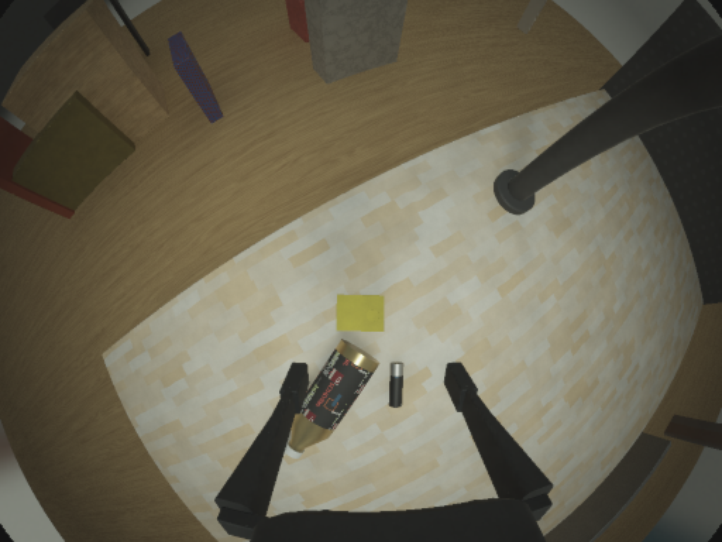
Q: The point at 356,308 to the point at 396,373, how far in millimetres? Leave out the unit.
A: 116
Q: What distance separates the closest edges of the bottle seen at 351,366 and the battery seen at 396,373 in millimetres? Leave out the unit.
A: 22
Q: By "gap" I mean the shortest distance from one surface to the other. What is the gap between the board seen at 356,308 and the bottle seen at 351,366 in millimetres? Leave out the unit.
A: 14
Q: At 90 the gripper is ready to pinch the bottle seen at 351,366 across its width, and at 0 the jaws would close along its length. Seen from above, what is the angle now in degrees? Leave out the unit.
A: 58
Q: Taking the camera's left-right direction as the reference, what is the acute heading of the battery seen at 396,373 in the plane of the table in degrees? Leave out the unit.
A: 89
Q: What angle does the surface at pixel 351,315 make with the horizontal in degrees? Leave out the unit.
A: 0
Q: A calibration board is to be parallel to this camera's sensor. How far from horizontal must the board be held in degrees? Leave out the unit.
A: 9
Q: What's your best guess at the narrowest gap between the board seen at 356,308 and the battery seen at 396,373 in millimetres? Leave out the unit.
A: 50
